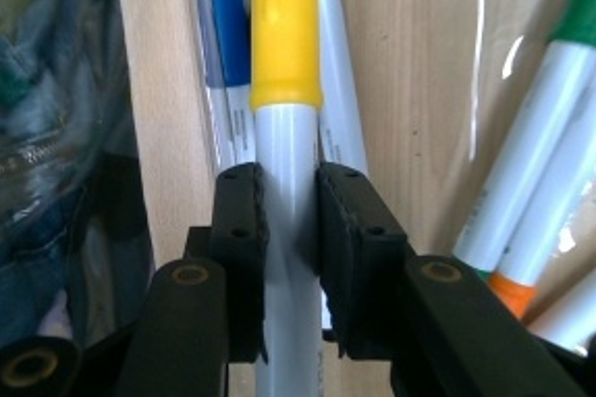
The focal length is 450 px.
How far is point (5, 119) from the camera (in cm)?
22.6
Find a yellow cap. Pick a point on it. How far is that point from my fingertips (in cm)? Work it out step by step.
Where the fingertips would meet: pixel (284, 194), depth ≈ 11.2 cm
Yellow cap: pixel (287, 34), depth ≈ 10.9 cm
Forward = object depth − fingertip depth = 10.9 − 11.2 = -0.3 cm
Right of the fingertips ≈ 0.1 cm
Down from the fingertips ≈ -3.9 cm
Straight-line distance = √(forward² + right² + down²) = √((-0.3)² + 0.1² + (-3.9)²) = 3.9 cm
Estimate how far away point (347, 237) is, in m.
0.08
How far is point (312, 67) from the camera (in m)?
0.11
